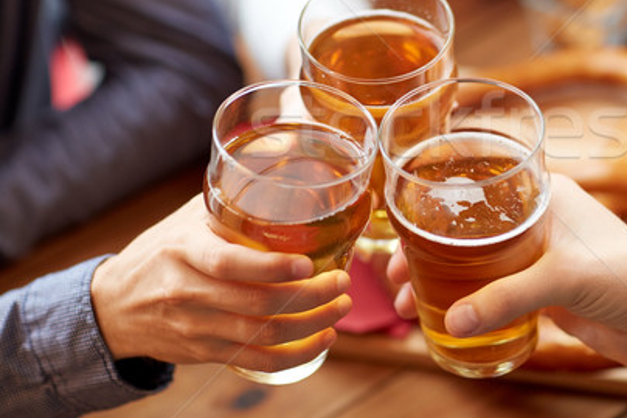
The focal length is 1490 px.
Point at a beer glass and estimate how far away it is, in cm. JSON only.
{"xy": [290, 177], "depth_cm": 72.9}
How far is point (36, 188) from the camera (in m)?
0.992
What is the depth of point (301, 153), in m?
0.741
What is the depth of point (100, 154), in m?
1.021
